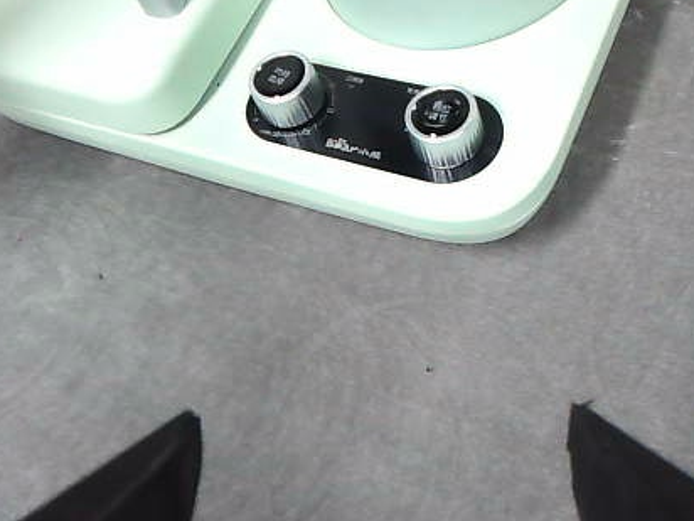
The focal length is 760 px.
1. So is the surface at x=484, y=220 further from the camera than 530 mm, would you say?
nope
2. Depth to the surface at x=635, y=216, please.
That's 365 mm.
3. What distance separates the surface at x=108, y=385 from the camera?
It's about 402 mm away.
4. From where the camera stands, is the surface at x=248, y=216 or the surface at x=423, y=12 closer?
The surface at x=423, y=12, by the look of it.
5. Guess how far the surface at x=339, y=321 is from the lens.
The depth is 383 mm.
